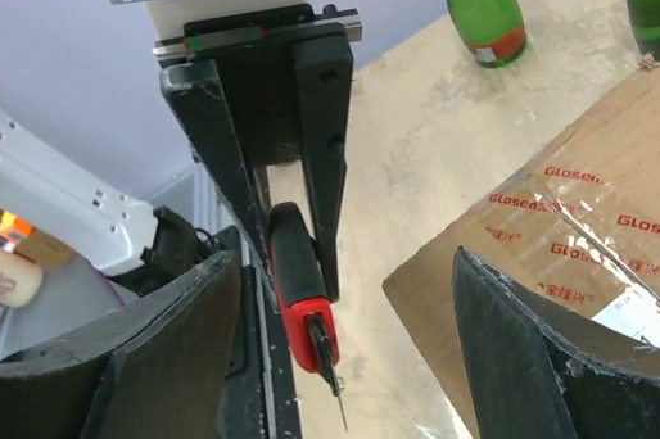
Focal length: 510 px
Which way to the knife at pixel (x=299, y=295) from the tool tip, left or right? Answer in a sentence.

To bring the tool in line with the knife at pixel (x=299, y=295), nudge it left.

